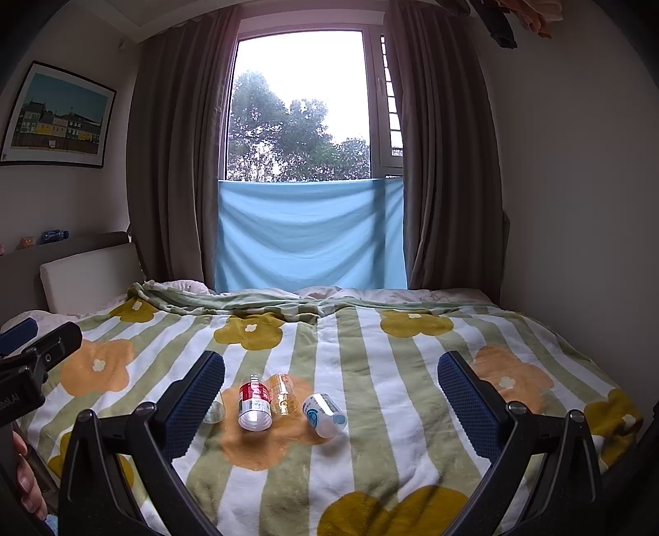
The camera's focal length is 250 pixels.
Who is nearer to the camera, the spot at (340,199) or the spot at (446,174)? Reply in plain English.
Looks like the spot at (446,174).
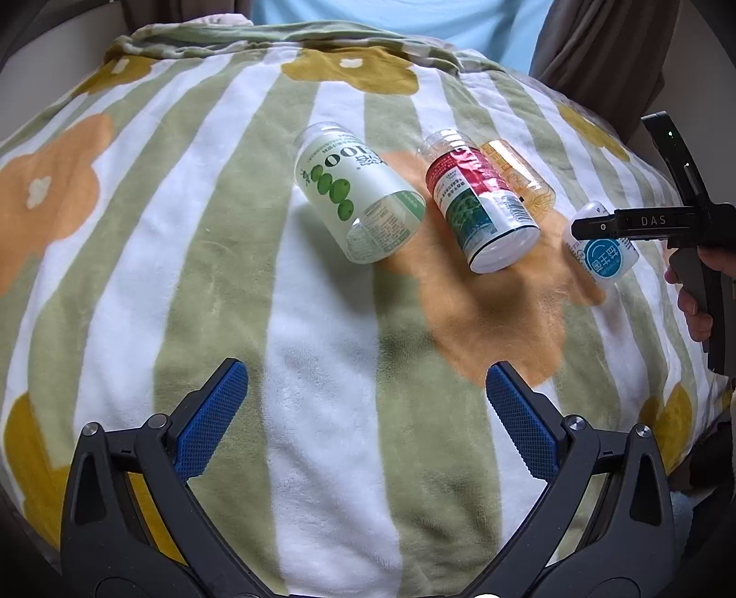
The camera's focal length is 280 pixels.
Who is nearer to the camera, the spot at (198,164) or the spot at (482,497)? Reply in plain English.
Looks like the spot at (482,497).
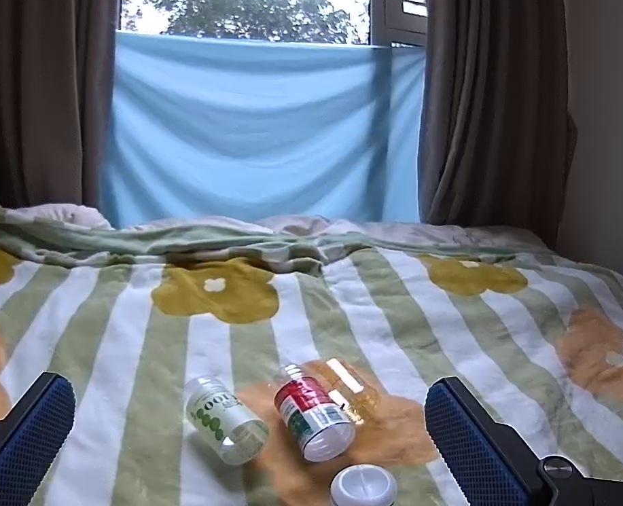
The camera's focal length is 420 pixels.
Who is nearer to the camera, the spot at (562,134) or the spot at (441,469)? Reply in plain English.
Looks like the spot at (441,469).
